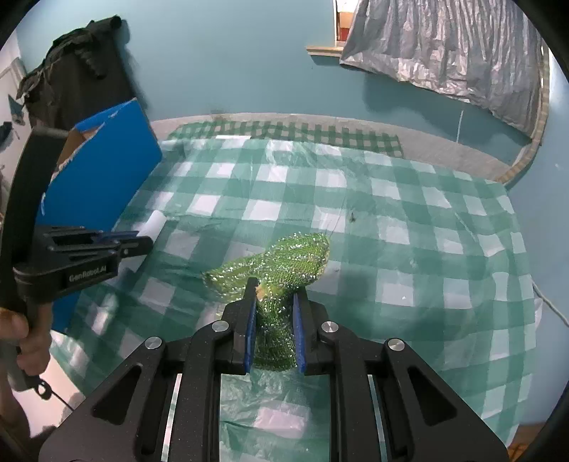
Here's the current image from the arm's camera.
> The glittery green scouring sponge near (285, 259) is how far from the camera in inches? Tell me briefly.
4.6 inches from the camera.
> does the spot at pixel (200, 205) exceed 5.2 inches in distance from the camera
Yes.
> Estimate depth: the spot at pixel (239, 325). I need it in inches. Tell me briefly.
Approximately 3.0 inches.
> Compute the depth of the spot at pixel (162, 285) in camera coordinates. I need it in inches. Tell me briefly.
That's 7.2 inches.
